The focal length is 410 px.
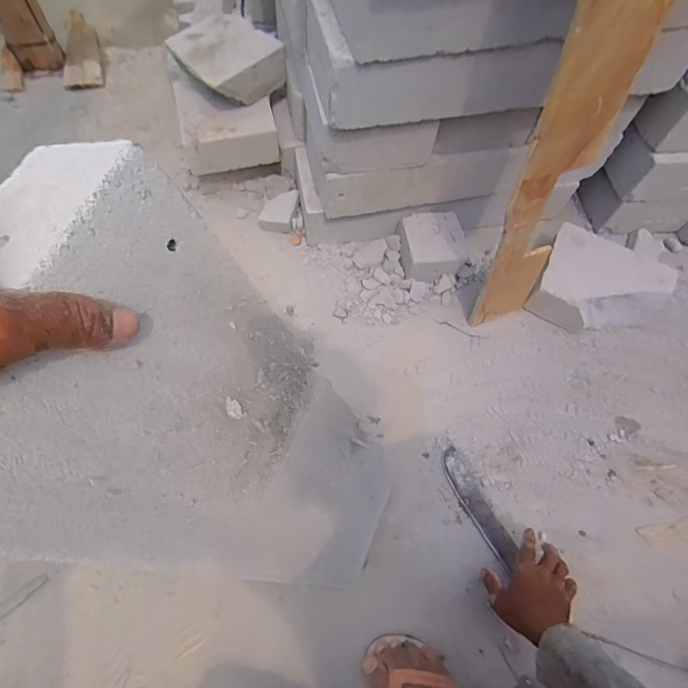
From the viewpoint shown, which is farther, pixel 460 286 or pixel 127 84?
pixel 127 84

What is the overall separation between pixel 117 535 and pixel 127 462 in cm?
4.7

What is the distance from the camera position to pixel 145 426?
0.222m

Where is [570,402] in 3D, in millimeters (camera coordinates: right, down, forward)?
(449, 122, 829)

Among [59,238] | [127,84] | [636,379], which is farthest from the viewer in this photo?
[127,84]

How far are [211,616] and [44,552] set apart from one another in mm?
528

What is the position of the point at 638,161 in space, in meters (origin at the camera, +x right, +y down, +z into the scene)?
(0.597, -0.366, 0.904)

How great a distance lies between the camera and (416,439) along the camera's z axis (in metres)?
0.763

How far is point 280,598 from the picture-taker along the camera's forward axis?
2.052 feet

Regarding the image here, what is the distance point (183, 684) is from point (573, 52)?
96.5 cm

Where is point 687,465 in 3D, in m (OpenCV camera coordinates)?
(0.650, 0.235, 0.787)

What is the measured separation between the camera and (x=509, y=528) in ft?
2.307

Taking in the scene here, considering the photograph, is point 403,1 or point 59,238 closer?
point 59,238

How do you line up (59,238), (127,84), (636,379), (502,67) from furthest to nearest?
1. (127,84)
2. (636,379)
3. (502,67)
4. (59,238)

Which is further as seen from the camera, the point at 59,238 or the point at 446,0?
the point at 446,0

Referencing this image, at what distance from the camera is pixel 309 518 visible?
419 mm

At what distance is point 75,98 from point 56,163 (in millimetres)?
1313

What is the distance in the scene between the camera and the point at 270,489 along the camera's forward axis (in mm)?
345

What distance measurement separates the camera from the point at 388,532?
2.257ft

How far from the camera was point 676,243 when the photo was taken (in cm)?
105.2

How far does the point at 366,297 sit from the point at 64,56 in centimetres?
121.8

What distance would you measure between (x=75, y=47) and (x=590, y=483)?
5.929 ft

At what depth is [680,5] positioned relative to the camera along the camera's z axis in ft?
2.244
